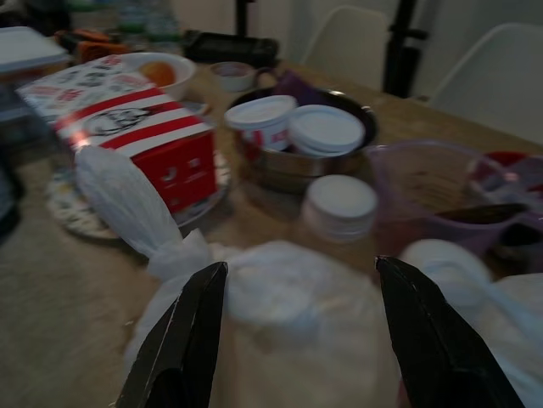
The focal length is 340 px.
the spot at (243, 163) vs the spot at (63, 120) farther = spot at (243, 163)
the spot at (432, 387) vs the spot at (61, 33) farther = spot at (61, 33)
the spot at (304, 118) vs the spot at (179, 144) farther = spot at (304, 118)
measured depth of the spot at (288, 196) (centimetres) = 38.6
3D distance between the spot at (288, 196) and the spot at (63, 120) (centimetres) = 23.2
